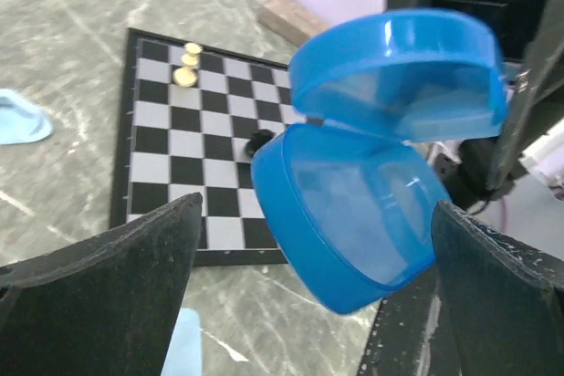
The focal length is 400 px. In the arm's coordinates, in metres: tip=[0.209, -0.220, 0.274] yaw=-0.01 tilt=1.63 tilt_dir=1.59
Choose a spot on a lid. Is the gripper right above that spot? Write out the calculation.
Lid: pixel (395, 75)
Spot straight below the gripper: (183, 373)
Error right in the image ~ 0.004 m
Error up in the image ~ 0.019 m
Image right, in the arm's axes = (cos(yaw), sin(yaw)) = (cos(-0.01), sin(-0.01)) = (1.000, -0.010)
Image up, in the arm's axes = (-sin(yaw), cos(yaw)) = (0.010, 1.000)
Move = error right * image right + error up * image up = 0.004 * (1.000, -0.010) + 0.019 * (0.010, 1.000) = (0.004, 0.019) m
Target = tip + move = (0.209, -0.220) + (0.004, 0.019) = (0.213, -0.201) m
Distance to move = sqrt(0.004**2 + 0.019**2) = 0.019 m
Lined up (within 0.02 m)? 0.019 < 0.02, so yes
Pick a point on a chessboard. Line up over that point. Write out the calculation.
Chessboard: pixel (188, 125)
Spot straight below the gripper: (183, 373)
Error right in the image ~ -0.064 m
Error up in the image ~ 0.242 m
Image right, in the arm's axes = (cos(yaw), sin(yaw)) = (cos(-0.01), sin(-0.01)) = (1.000, -0.010)
Image up, in the arm's axes = (-sin(yaw), cos(yaw)) = (0.010, 1.000)
Move = error right * image right + error up * image up = -0.064 * (1.000, -0.010) + 0.242 * (0.010, 1.000) = (-0.062, 0.243) m
Target = tip + move = (0.209, -0.220) + (-0.062, 0.243) = (0.147, 0.023) m
Distance to move = sqrt((-0.062)**2 + 0.243**2) = 0.251 m
Lined up to begin with (within 0.02 m)? 0.251 >= 0.02, so no
